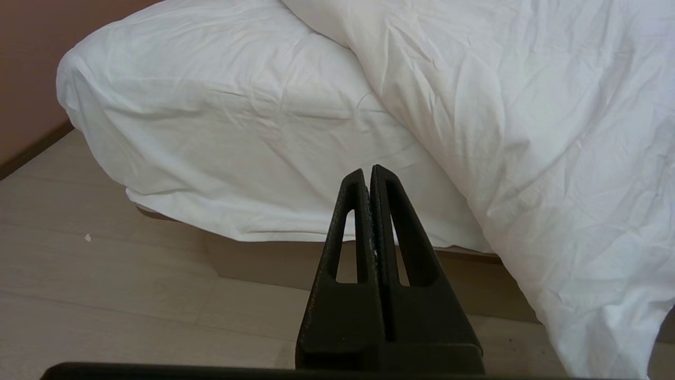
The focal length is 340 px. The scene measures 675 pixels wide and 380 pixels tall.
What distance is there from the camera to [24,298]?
822 mm

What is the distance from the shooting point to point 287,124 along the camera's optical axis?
0.487 m

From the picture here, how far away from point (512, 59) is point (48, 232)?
1.205 meters

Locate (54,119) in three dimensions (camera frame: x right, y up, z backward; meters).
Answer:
(-1.071, 0.288, -1.298)

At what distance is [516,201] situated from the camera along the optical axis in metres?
0.354

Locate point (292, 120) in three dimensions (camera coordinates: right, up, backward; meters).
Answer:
(-0.062, 0.105, -0.482)

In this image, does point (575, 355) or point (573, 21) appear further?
point (573, 21)

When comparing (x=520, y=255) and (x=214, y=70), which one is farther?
(x=214, y=70)

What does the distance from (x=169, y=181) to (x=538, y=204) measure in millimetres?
542

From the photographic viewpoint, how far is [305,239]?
1.868 ft

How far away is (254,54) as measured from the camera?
49.9 cm

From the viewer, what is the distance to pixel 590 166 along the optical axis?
31.8 centimetres

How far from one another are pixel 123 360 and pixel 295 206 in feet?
1.697

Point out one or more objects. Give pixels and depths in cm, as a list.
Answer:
- floor [105, 285]: 84.8 cm

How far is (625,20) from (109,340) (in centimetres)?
102.3

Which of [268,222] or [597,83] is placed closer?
[597,83]

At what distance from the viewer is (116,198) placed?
3.490 ft

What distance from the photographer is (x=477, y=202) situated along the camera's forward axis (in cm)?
40.0
